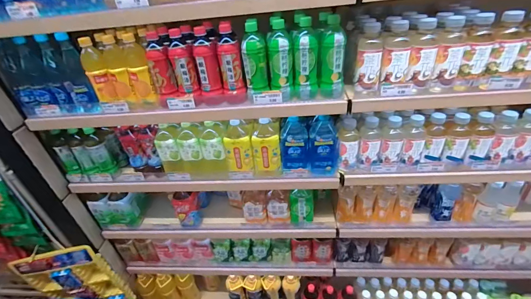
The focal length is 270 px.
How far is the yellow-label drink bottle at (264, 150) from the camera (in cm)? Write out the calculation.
Opposite edges: (264, 117), (267, 175)
Physical span: about 19.2 cm
Span in pixels = sqrt((267 - 264)^2 + (175 - 117)^2) = 58 px
Distance = focal length * physical span / span in pixels = 270 * 19.2 / 58 = 89.4 cm
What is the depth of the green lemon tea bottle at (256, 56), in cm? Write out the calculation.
Opposite edges: (250, 18), (256, 93)
Physical span: about 20.5 cm
Span in pixels = sqrt((256 - 250)^2 + (93 - 18)^2) = 75 px
Distance = focal length * physical span / span in pixels = 270 * 20.5 / 75 = 73.8 cm
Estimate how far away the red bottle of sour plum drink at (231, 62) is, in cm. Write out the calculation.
Opposite edges: (224, 20), (236, 103)
Physical span: about 23.4 cm
Span in pixels = sqrt((236 - 224)^2 + (103 - 20)^2) = 84 px
Distance = focal length * physical span / span in pixels = 270 * 23.4 / 84 = 75.2 cm
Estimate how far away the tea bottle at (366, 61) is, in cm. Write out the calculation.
Opposite edges: (373, 21), (365, 93)
Physical span: about 19.3 cm
Span in pixels = sqrt((373 - 365)^2 + (93 - 21)^2) = 72 px
Distance = focal length * physical span / span in pixels = 270 * 19.3 / 72 = 72.4 cm
